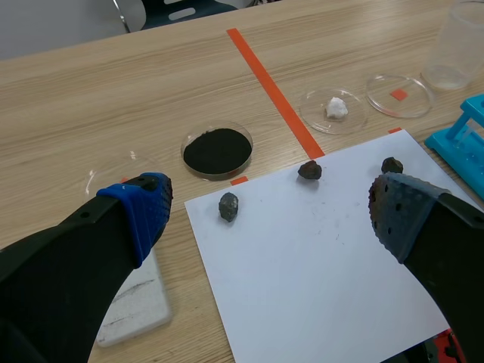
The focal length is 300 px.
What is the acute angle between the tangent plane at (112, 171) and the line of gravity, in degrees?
90
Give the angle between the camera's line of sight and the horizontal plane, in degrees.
54
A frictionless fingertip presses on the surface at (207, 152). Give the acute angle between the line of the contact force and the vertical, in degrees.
2
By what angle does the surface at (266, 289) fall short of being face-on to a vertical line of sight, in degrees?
0
